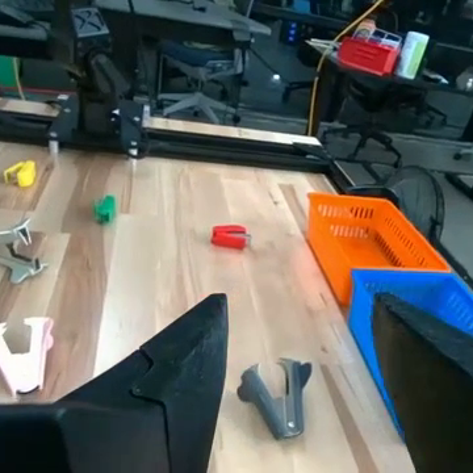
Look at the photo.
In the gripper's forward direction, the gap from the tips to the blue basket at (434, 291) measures 27.8 cm.
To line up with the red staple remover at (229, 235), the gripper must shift left.
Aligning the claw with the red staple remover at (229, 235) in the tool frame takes 5.3 cm to the left and 11.1 cm down.
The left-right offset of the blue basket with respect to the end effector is 15.4 cm to the right.
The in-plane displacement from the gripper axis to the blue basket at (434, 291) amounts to 15.4 cm to the right and 14.1 cm down.
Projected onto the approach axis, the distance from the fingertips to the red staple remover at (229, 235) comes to 35.3 cm.
